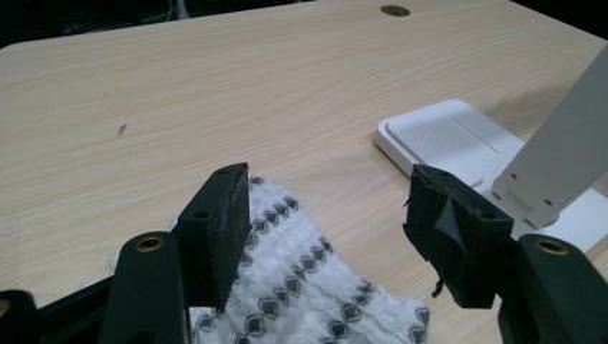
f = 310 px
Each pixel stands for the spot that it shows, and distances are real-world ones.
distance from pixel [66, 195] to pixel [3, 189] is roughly 5 cm
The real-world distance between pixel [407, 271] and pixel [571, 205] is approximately 15 cm.
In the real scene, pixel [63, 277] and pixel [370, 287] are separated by 19 cm, point to point.
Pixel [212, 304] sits 7 cm from the camera.
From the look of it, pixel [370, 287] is 17 cm from the camera.
